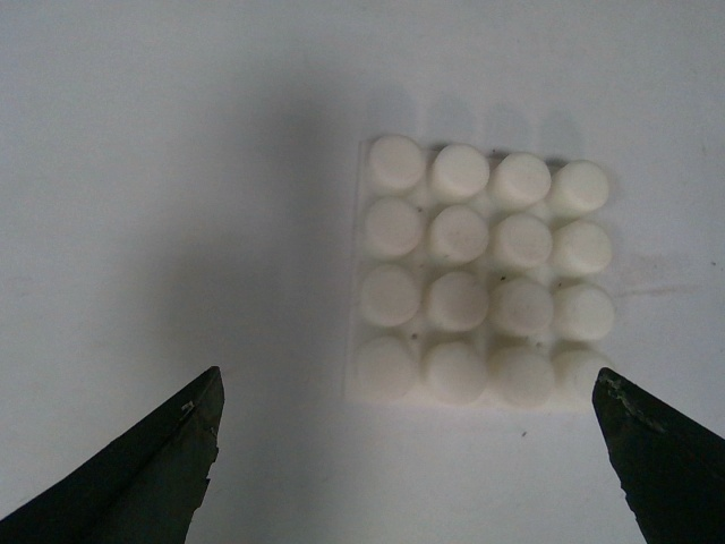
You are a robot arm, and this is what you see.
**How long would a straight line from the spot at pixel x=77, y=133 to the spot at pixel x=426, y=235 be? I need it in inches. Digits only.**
7.1

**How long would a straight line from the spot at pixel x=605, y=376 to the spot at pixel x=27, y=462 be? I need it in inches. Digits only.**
8.9

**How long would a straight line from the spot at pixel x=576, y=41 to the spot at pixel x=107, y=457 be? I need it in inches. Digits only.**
12.5

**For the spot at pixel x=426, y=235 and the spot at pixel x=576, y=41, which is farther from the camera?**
spot at pixel x=576, y=41

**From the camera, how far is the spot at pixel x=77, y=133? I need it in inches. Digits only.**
8.7

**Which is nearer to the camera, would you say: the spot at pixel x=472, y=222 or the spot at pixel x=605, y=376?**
spot at pixel x=605, y=376

